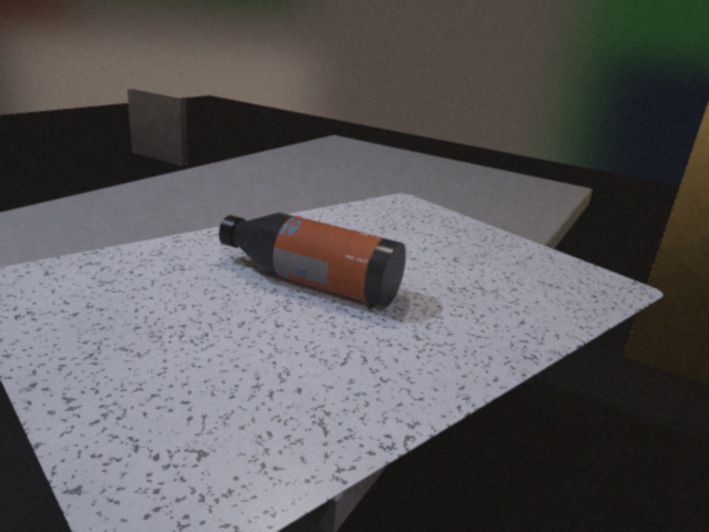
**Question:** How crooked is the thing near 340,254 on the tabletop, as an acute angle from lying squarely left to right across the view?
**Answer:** 25 degrees

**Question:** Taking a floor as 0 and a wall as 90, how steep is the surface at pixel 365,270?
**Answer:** 70 degrees

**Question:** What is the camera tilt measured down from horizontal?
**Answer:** 24 degrees

